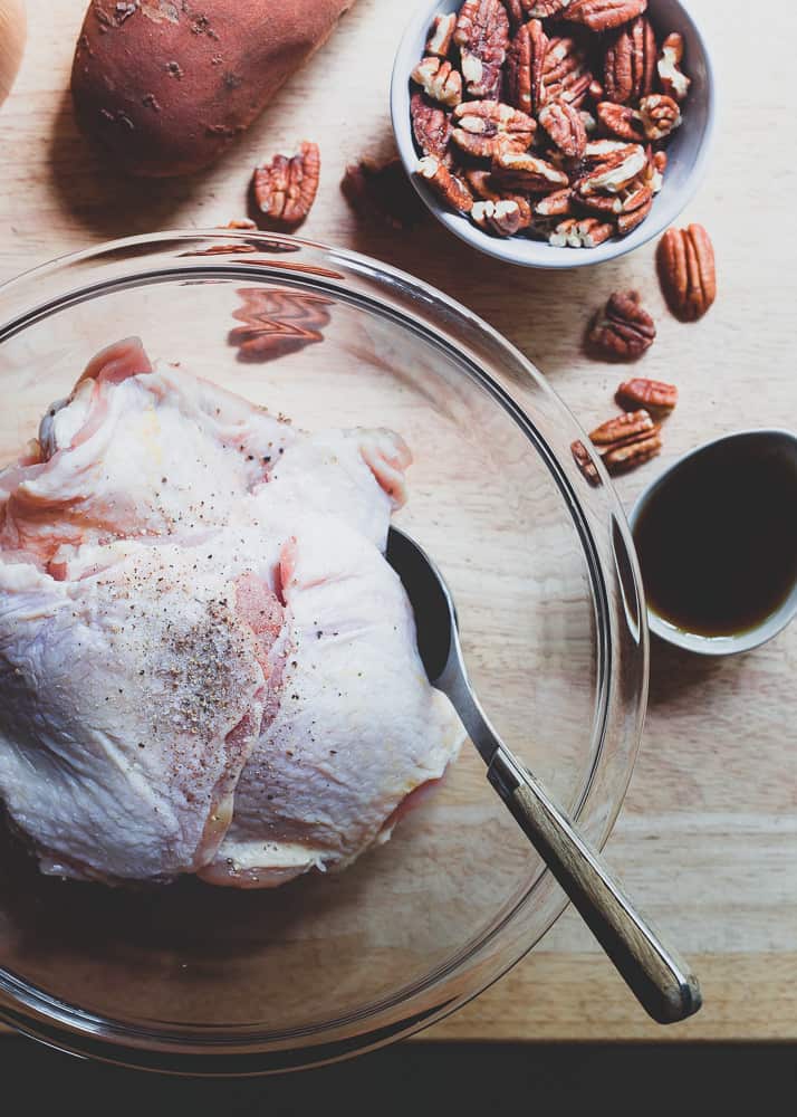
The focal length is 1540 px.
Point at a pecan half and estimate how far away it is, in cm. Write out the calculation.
Location: (688, 271)
Opposite edges: (683, 229), (691, 321)
Apparent span = sqrt((691 - 683)^2 + (321 - 229)^2) = 92 px
Real span: about 3.5 cm
Depth = focal length * real span / apparent span = 1540 * 3.5 / 92 = 58.6 cm
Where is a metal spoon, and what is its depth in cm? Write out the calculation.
Location: (538, 809)
Opposite edges: (387, 537), (675, 1020)
Apparent span = sqrt((675 - 387)^2 + (1020 - 537)^2) = 562 px
Real span: about 17.9 cm
Depth = focal length * real span / apparent span = 1540 * 17.9 / 562 = 49.0 cm
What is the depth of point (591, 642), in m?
0.58
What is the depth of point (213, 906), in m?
0.57
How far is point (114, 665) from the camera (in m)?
0.50
